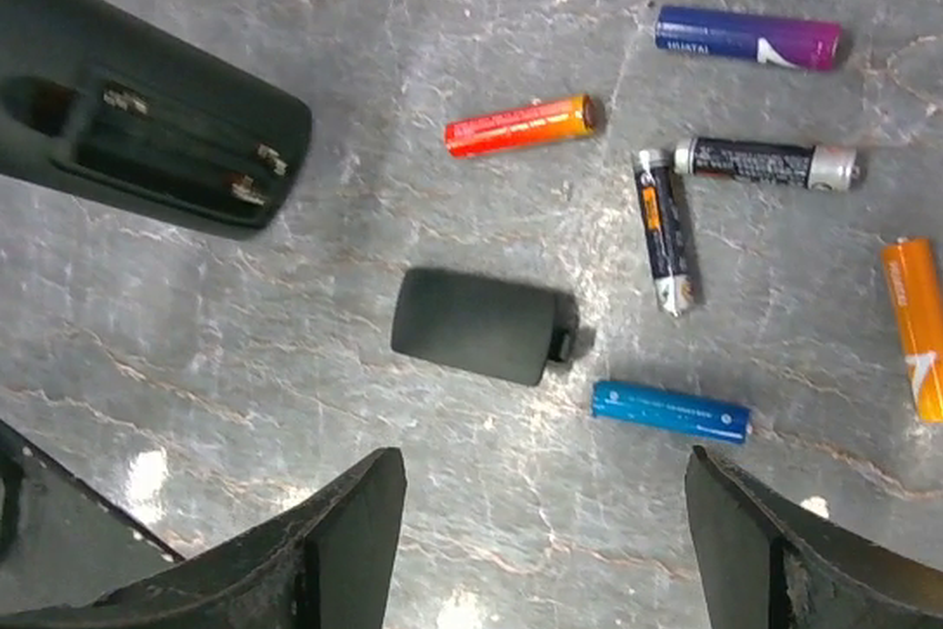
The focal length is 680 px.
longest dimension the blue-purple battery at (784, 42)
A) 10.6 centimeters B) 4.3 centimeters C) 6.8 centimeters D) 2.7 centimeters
B) 4.3 centimeters
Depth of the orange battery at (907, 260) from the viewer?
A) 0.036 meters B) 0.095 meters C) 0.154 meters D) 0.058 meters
C) 0.154 meters
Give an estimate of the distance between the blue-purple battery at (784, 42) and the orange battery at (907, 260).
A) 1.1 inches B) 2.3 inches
B) 2.3 inches
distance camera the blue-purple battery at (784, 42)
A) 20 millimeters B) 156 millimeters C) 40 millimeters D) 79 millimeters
B) 156 millimeters
